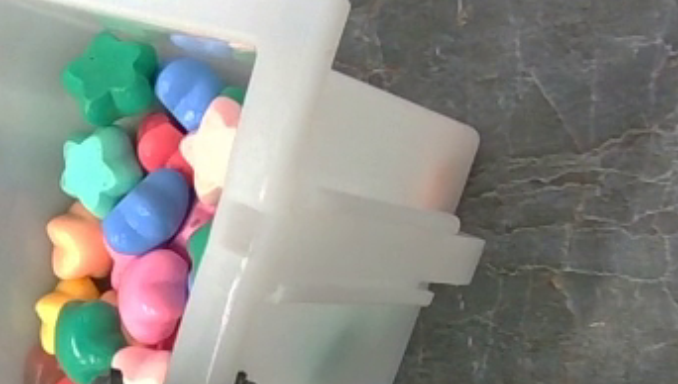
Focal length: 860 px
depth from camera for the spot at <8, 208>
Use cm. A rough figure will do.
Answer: 21 centimeters.
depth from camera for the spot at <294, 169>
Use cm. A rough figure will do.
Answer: 12 centimeters.
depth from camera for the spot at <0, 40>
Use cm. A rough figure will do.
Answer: 19 centimeters.
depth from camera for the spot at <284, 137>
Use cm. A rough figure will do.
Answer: 12 centimeters.
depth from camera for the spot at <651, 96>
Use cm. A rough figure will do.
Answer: 17 centimeters.
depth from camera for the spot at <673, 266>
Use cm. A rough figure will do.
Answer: 17 centimeters.
